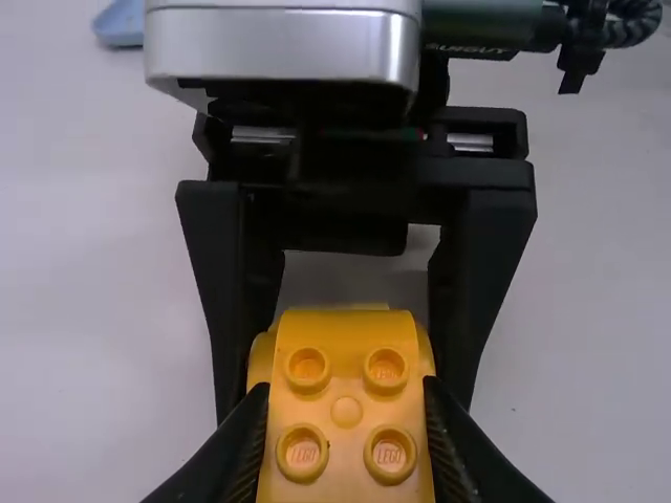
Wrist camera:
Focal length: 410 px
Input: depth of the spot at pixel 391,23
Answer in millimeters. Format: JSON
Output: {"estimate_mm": 65}
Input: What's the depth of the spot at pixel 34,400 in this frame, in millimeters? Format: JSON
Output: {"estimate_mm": 143}
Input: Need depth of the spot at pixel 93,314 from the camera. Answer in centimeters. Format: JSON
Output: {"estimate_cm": 16.6}
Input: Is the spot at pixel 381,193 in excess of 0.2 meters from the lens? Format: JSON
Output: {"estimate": false}
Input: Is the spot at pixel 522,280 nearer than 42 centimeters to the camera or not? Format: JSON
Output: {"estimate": true}
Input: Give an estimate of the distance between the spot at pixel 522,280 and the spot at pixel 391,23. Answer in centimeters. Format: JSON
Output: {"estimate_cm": 13.3}
